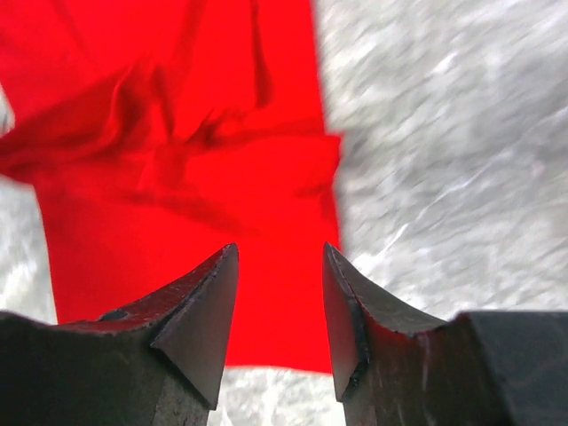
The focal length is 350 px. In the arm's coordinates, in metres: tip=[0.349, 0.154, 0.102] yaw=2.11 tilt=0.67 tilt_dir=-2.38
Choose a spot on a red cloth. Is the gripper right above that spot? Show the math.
Red cloth: at (169, 141)
Where the gripper would land: (306, 210)
Offset right in the picture ≈ -0.090 m
Offset up in the picture ≈ 0.044 m
Picture right, in the arm's axes = (cos(yaw), sin(yaw)) = (cos(2.11), sin(2.11)) = (-0.513, 0.858)
Picture up, in the arm's axes = (-sin(yaw), cos(yaw)) = (-0.858, -0.513)
Move = offset right × picture right + offset up × picture up = -0.090 × (-0.513, 0.858) + 0.044 × (-0.858, -0.513) = (0.008, -0.100) m
Goal = tip + move = (0.349, 0.154) + (0.008, -0.100) = (0.357, 0.054) m
Length of the move = √(0.008² + (-0.100)²) = 0.100 m
Lined up (within 0.02 m)? 0.100 ≥ 0.02, so no
